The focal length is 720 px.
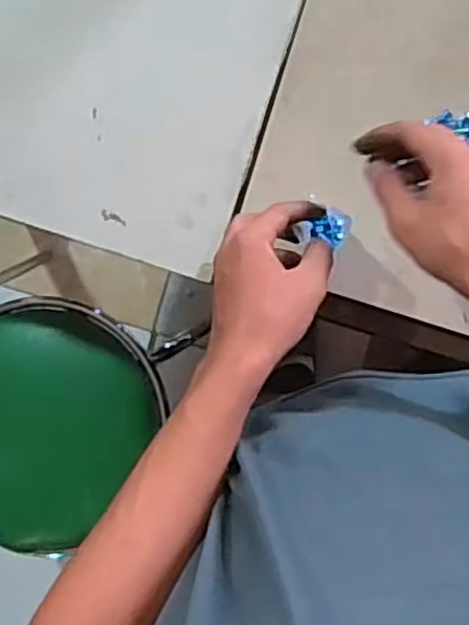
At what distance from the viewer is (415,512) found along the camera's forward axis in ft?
1.165

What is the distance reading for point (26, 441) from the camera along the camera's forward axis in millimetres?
1016

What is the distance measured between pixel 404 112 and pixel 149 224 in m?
0.249

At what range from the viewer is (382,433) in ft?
1.506

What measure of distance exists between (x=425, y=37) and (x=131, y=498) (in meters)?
0.466

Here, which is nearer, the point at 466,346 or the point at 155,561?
the point at 155,561

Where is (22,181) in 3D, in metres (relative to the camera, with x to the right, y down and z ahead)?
(-0.198, -0.123, 0.654)

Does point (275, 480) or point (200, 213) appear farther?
point (200, 213)

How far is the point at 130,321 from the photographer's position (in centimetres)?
144.1

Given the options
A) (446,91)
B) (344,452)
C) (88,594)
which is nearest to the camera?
(88,594)

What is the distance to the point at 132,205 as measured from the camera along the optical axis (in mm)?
658

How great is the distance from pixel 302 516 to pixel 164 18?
0.484m

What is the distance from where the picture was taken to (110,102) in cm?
65.9

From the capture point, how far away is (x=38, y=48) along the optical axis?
2.151 ft

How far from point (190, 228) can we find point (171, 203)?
29 mm

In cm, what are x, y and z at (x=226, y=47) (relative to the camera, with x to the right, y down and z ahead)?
(-0.7, -24.5, 64.5)

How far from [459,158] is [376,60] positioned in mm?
198

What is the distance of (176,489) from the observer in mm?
425

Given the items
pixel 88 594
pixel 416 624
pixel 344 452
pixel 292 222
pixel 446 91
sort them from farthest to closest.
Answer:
pixel 446 91
pixel 292 222
pixel 344 452
pixel 88 594
pixel 416 624

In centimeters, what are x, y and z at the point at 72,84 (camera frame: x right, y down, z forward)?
(-15.3, -21.6, 65.8)

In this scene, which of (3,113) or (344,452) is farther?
(3,113)

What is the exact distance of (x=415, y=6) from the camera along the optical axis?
0.626 metres

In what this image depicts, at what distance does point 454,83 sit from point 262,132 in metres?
0.173
